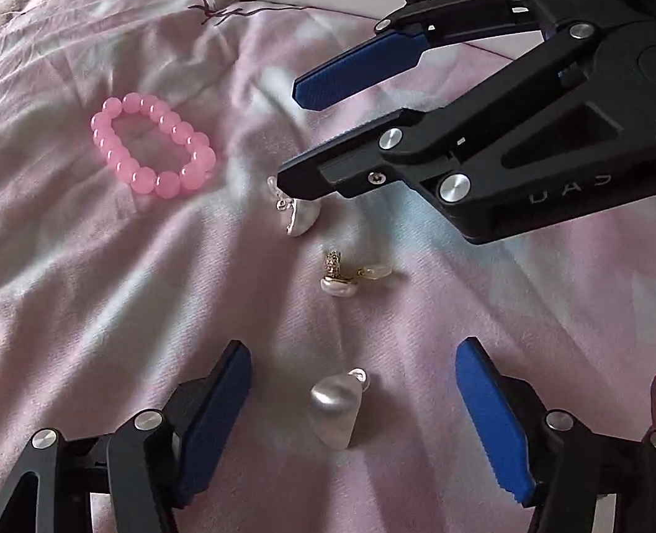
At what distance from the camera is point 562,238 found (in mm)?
142

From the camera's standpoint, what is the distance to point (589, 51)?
0.07m

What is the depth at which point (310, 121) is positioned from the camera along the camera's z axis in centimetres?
18.2

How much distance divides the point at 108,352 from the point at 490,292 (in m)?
0.14

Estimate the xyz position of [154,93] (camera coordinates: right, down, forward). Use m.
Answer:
(-0.101, -0.097, 0.186)

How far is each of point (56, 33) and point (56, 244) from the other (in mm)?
217

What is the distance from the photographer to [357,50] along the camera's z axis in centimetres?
12.8

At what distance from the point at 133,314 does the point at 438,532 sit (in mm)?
124

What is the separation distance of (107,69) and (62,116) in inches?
1.73

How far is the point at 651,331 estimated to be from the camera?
115 mm

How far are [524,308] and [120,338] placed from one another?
0.14m

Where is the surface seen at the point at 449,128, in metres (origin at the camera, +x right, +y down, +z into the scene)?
(0.029, -0.033, 0.083)

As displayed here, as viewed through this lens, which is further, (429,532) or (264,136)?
(264,136)

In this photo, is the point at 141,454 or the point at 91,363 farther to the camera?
the point at 91,363

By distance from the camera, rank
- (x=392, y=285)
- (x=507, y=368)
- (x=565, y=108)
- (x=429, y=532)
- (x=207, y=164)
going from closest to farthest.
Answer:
(x=565, y=108), (x=429, y=532), (x=507, y=368), (x=392, y=285), (x=207, y=164)

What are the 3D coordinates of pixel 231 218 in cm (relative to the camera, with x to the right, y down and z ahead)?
(-3.9, -1.9, 15.0)

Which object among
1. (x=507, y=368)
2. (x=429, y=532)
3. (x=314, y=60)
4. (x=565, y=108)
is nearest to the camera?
(x=565, y=108)

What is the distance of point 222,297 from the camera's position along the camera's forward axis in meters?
0.13

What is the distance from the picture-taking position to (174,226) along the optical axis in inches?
5.74

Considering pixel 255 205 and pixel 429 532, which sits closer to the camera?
pixel 429 532

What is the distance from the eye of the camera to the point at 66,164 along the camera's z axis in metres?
0.15

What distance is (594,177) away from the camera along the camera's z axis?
59mm

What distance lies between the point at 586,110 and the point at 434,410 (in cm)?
10.0
